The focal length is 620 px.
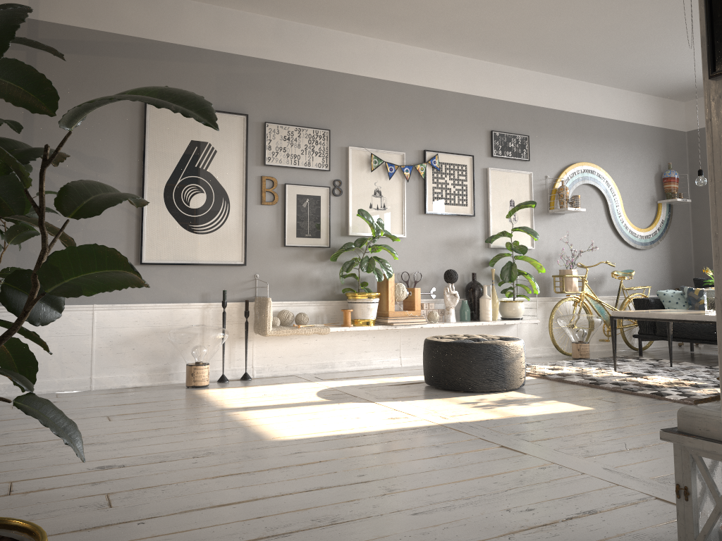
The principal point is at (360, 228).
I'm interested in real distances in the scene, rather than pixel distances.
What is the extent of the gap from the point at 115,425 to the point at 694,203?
707 centimetres

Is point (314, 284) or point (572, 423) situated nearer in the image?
point (572, 423)

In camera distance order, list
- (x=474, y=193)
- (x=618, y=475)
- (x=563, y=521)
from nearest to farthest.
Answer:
1. (x=563, y=521)
2. (x=618, y=475)
3. (x=474, y=193)

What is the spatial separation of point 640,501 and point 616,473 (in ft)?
1.02

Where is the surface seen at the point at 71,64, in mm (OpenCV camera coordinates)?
(-2102, -1188, 4530)

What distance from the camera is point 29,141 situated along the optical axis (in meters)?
4.36

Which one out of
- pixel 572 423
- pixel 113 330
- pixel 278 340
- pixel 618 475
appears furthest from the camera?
pixel 278 340

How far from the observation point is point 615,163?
23.4 ft

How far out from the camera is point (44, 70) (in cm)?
444

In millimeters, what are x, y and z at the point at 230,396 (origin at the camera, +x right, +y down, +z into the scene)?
(-856, 1107, 4083)

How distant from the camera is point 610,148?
7123mm

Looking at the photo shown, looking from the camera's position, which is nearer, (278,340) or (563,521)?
(563,521)

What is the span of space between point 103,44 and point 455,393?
359 cm

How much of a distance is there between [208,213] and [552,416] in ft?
9.56

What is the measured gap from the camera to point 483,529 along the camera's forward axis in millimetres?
1851

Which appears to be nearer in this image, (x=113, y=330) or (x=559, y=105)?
(x=113, y=330)

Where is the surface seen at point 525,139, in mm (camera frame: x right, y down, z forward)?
(1715, -926, 6499)

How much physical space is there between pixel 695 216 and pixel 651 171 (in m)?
0.86

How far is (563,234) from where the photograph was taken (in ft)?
21.9

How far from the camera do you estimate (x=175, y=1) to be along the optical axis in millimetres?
4924

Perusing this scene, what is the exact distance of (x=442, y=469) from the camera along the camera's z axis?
8.07ft

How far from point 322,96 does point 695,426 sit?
433cm

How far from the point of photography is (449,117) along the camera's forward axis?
6.09m
